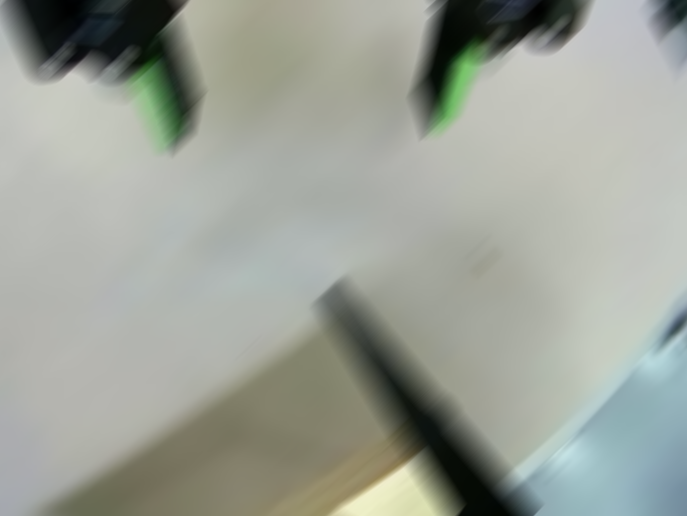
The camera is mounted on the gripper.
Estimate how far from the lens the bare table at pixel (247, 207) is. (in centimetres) 23.2
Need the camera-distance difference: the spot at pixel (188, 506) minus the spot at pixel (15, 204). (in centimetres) 4.5
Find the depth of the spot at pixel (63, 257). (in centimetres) 21.7
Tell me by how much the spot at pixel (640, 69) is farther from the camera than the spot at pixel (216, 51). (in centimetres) 5.0
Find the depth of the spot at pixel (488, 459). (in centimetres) 28.5
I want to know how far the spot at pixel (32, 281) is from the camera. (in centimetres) 21.4
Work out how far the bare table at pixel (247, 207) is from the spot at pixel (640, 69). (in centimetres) 34.0
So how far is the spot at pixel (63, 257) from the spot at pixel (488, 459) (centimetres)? 33.3
